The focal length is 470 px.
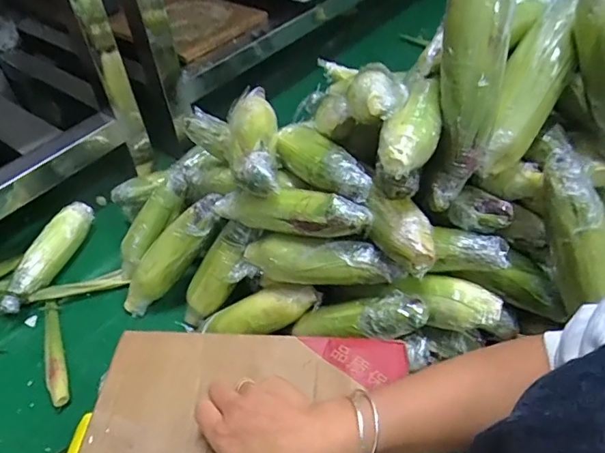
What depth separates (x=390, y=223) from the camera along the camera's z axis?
533mm

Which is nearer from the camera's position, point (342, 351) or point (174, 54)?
point (342, 351)

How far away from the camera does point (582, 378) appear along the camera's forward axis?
0.669 feet

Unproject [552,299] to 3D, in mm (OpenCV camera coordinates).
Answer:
(295, 86, 561)

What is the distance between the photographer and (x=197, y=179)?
2.418ft

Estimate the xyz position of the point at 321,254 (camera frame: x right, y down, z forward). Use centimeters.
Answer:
(2.3, 3.4, 57.7)

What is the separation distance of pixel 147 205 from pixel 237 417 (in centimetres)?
49.4

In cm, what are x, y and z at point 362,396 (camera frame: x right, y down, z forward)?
(4.8, 13.4, 37.4)

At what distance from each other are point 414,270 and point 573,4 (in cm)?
30.8

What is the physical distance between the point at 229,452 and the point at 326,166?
0.332 meters

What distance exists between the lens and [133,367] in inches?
18.85

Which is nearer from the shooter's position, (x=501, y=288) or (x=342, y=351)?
(x=342, y=351)

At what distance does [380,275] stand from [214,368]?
0.217 m

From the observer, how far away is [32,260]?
80.0 centimetres

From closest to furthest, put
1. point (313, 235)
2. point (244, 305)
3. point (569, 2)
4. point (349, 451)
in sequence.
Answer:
point (349, 451), point (569, 2), point (313, 235), point (244, 305)

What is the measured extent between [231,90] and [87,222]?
805 mm

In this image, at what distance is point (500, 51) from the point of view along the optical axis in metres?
0.532

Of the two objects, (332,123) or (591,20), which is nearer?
(591,20)

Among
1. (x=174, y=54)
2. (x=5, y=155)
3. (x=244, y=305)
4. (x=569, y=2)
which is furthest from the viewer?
(x=174, y=54)

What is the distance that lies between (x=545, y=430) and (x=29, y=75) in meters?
1.256

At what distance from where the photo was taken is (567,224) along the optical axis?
49.1 cm

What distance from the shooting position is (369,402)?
14.38 inches

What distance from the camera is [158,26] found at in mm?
875
